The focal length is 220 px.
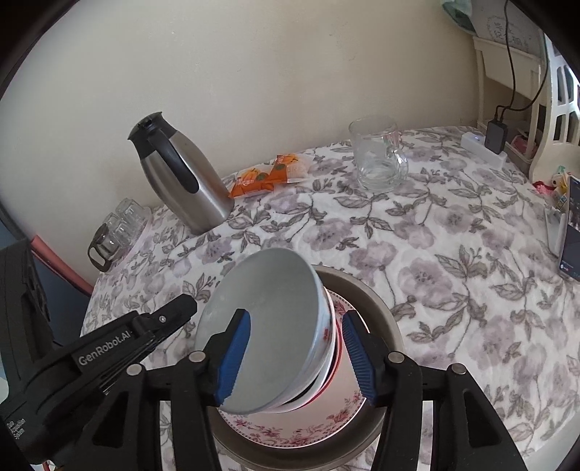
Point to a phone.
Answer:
(571, 232)

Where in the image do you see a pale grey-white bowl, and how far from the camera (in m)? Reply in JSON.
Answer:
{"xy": [268, 301], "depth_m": 0.157}

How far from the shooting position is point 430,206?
300 millimetres

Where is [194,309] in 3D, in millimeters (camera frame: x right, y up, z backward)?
(-80, -43, -163)

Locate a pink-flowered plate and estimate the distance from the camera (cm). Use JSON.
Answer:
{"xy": [290, 431], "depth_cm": 16.5}

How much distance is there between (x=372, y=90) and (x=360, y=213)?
35.1 centimetres

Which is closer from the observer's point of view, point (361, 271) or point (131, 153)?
point (361, 271)

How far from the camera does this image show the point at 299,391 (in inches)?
4.68

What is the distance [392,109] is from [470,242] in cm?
40.6

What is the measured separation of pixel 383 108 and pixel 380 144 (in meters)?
0.28

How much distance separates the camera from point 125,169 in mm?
532

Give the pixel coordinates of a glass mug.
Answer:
(377, 159)

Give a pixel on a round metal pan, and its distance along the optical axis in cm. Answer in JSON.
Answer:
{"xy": [384, 319], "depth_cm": 19.2}

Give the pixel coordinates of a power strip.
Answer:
(482,148)

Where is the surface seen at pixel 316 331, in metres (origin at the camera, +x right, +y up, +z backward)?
(0.012, -0.043, -0.119)

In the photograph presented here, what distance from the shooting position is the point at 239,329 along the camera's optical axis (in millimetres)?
99

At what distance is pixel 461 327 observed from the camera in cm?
19.9

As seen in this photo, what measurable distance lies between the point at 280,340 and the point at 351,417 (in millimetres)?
100

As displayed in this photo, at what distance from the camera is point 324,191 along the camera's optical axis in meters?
0.40

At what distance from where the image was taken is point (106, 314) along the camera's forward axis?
43.1 cm

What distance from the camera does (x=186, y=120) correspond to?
45.1cm

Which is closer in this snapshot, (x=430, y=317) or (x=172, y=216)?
(x=430, y=317)

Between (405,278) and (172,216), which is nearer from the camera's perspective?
(405,278)
